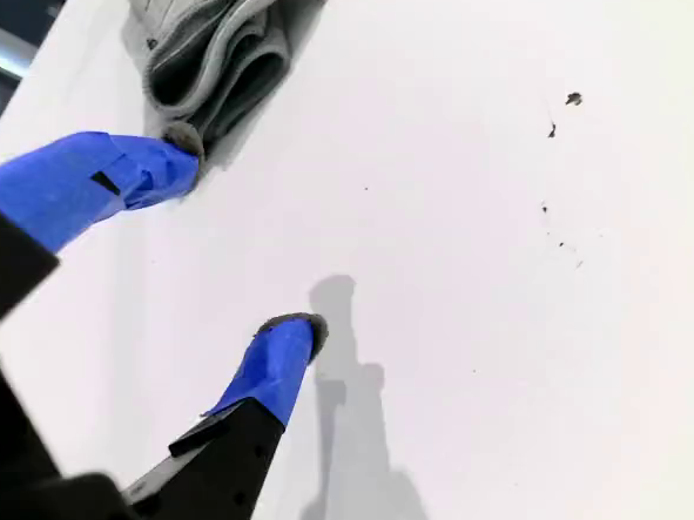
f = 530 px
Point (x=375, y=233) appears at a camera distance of 15 centimeters.
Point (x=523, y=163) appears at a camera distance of 13 centimeters.
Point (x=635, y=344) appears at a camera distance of 11 centimeters.
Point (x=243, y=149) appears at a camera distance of 21 centimeters.
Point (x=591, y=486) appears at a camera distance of 10 centimeters.
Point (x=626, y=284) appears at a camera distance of 11 centimeters.
